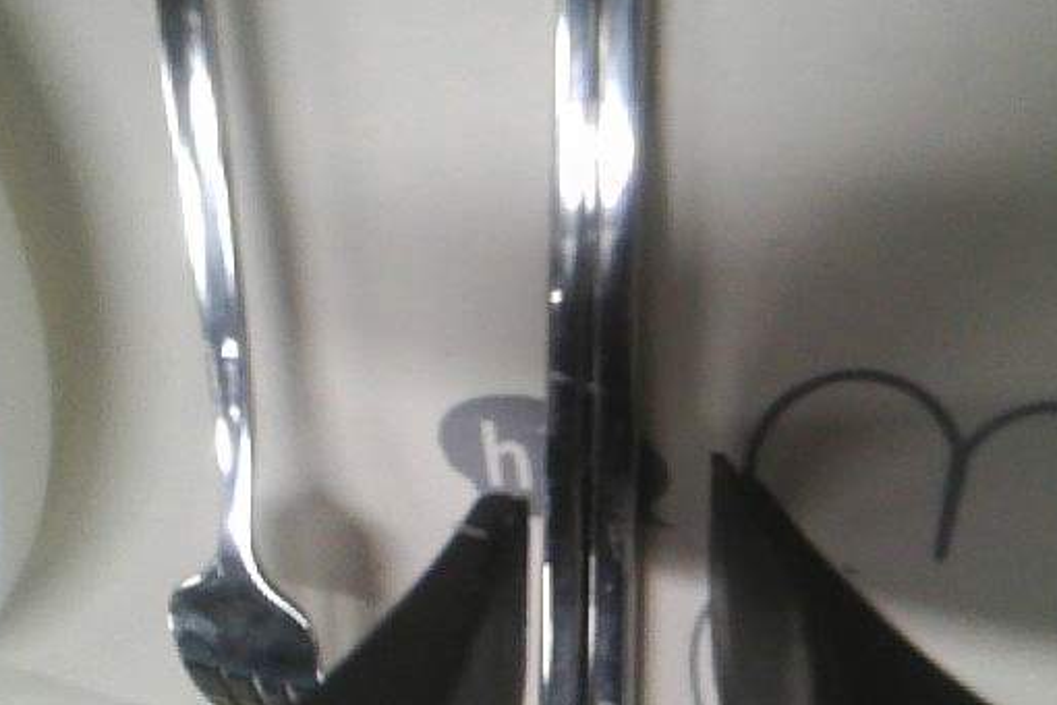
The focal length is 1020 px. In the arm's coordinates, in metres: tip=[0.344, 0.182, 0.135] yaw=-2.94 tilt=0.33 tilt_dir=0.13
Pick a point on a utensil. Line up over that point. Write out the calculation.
Utensil: pixel (591, 623)
Where the gripper would land: (674, 490)
Error right in the picture: about -0.011 m
Error up in the picture: about -0.021 m
Picture right, in the arm's axes = (cos(yaw), sin(yaw)) = (cos(-2.94), sin(-2.94)) = (-0.980, -0.200)
Picture up, in the arm's axes = (-sin(yaw), cos(yaw)) = (0.200, -0.980)
Move = error right * picture right + error up * picture up = -0.011 * (-0.980, -0.200) + (-0.021) * (0.200, -0.980) = (0.007, 0.023) m
Goal = tip + move = (0.344, 0.182) + (0.007, 0.023) = (0.351, 0.205) m
Length of the move = sqrt(0.007^2 + 0.023^2) = 0.024 m
Lined up already (within 0.02 m)? 0.024 >= 0.02, so no
